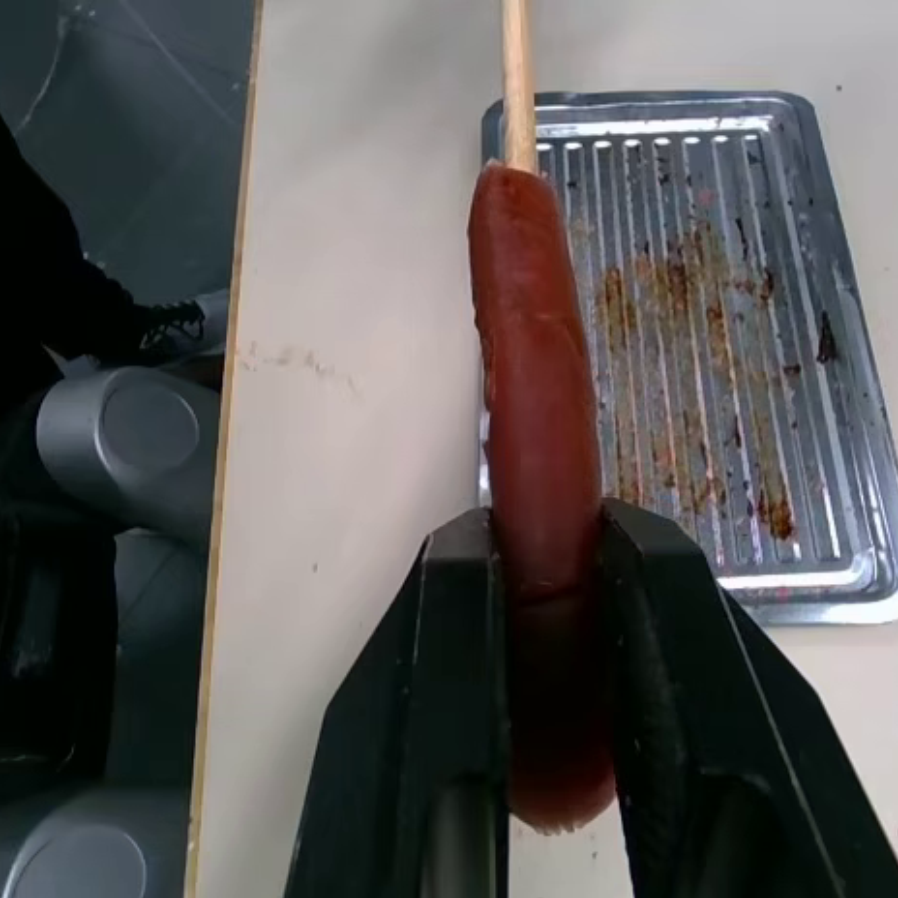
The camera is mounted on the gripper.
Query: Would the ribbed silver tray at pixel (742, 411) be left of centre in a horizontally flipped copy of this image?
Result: yes
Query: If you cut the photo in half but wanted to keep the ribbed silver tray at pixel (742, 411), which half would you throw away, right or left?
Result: left
